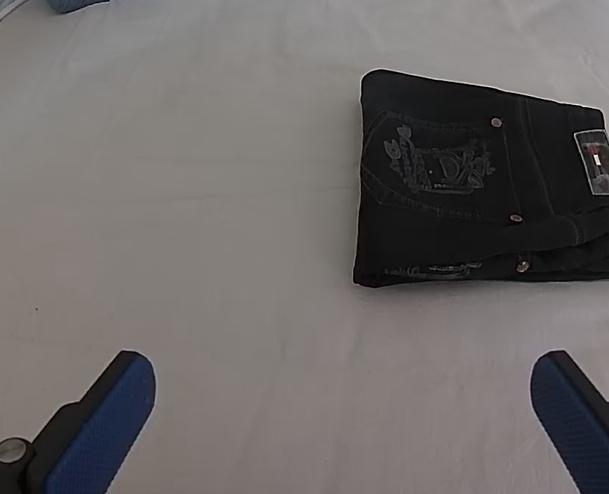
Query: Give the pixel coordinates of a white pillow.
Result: Not found.
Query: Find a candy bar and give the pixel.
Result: Not in frame.
